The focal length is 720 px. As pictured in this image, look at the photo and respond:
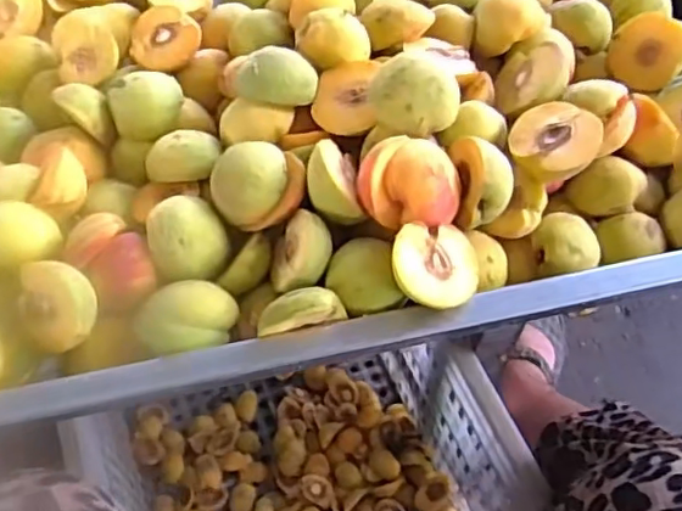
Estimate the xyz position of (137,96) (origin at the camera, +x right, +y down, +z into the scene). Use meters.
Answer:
(-0.159, -0.124, 0.561)

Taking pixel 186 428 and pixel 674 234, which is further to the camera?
pixel 186 428

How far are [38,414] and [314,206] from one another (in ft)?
0.72

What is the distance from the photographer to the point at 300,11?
601 millimetres

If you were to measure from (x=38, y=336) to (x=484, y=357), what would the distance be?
371 mm

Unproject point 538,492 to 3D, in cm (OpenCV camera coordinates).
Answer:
(16.0, 19.2, 58.2)

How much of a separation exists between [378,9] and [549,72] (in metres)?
0.15

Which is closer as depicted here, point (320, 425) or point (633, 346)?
point (320, 425)

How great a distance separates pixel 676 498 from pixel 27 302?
430 mm

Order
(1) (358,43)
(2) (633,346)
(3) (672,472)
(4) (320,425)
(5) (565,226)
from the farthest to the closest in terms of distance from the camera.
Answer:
(2) (633,346) → (4) (320,425) → (1) (358,43) → (5) (565,226) → (3) (672,472)

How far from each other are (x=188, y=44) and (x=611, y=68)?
1.196 feet

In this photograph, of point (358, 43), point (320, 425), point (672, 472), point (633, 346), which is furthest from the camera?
point (633, 346)

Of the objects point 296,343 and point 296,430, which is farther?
point 296,430

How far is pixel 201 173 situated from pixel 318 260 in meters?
0.12

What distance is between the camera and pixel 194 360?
0.46 m

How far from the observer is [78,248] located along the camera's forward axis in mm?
495

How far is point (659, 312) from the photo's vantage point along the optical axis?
102.4cm

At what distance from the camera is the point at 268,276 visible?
0.51 m

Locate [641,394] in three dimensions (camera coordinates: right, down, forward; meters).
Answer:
(0.405, 0.188, 0.972)

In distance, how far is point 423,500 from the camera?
0.82m

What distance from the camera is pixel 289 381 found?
35.88 inches

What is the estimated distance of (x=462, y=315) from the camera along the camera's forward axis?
1.516 feet

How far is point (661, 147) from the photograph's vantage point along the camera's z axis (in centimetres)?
56.0
